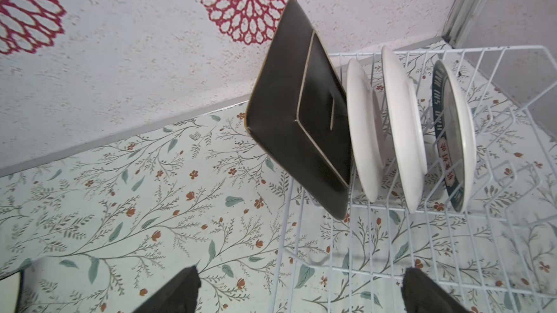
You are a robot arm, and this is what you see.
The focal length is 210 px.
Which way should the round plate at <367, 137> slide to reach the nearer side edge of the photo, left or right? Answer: Right.
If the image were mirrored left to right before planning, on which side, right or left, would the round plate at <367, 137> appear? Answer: Left.
